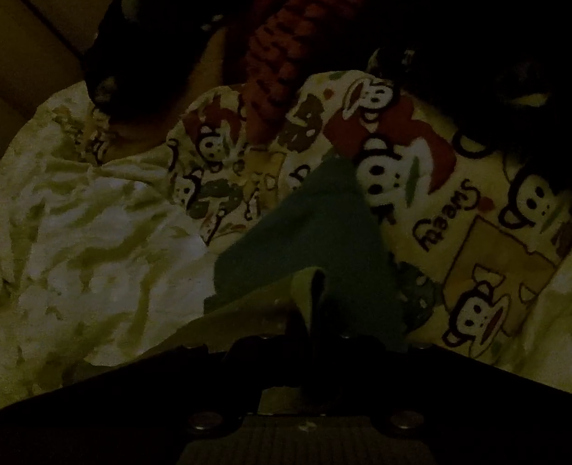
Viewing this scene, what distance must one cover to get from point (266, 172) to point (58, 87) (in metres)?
1.63

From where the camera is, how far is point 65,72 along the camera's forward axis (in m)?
1.32

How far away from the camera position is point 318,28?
301 mm

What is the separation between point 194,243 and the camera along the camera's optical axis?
17.62 inches

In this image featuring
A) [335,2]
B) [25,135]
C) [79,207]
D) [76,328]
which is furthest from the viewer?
[25,135]

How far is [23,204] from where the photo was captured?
497 mm

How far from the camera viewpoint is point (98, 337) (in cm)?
40.2

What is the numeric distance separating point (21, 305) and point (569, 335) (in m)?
0.70

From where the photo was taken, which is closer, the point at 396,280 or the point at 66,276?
the point at 396,280

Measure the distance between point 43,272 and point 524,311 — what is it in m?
0.63

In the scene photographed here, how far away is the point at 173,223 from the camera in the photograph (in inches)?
18.71

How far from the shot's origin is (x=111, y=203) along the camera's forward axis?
1.611 ft

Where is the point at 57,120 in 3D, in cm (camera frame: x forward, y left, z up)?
(60.8, 50.4, 24.9)

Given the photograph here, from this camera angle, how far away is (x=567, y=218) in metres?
0.21

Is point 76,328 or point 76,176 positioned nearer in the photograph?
point 76,328

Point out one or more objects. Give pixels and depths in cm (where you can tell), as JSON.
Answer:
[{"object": "monkey-print garment", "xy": [435, 195], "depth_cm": 22.6}, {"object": "pale crumpled sheet", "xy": [68, 237], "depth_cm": 47.1}, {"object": "dark green cloth", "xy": [321, 223]}, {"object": "dark garment", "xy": [526, 53], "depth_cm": 17.0}]

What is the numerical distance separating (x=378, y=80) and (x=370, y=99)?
28 millimetres

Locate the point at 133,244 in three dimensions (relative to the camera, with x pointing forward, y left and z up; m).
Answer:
(0.471, 0.223, -0.016)
